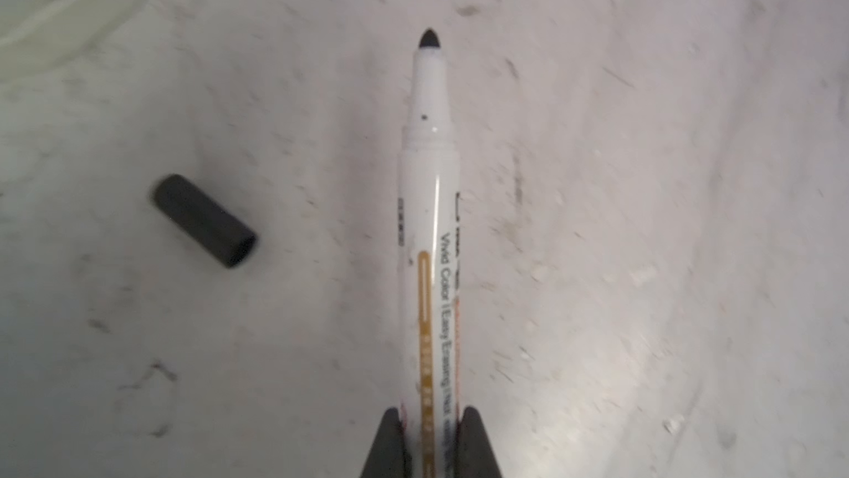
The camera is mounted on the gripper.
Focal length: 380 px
<question>If image x increased to the left instead, would the x of the black pen cap at (205, 219) minus the x of the white-barrelled pen at (430, 247) be negative or positive?</question>
<answer>positive</answer>
<question>Looking from the camera, on which side of the black pen cap at (205, 219) would you fail to find the white-barrelled pen at (430, 247), left or right?</question>
<answer>left</answer>
